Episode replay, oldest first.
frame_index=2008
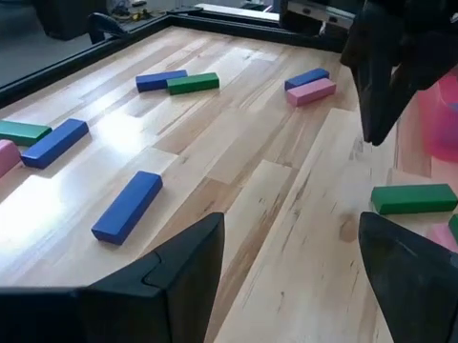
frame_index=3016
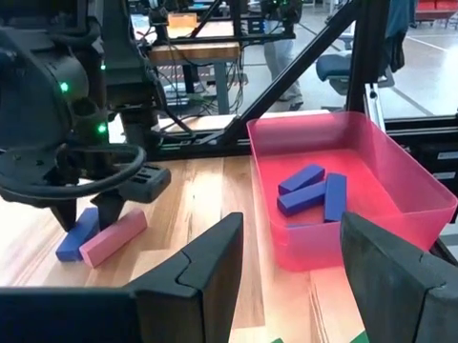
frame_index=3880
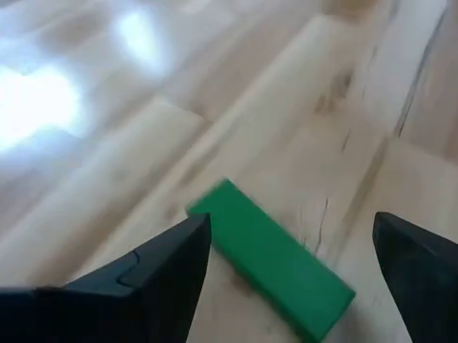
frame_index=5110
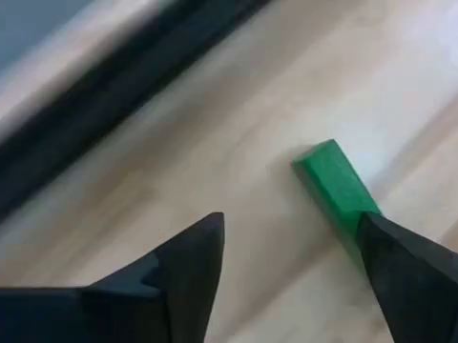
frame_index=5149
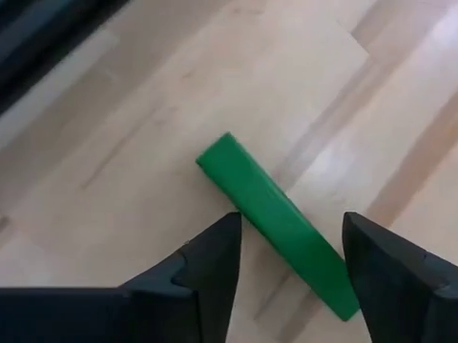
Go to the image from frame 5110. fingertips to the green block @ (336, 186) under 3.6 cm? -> yes
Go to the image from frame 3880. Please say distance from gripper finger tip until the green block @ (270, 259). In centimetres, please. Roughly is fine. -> I'd put it at 2 cm.
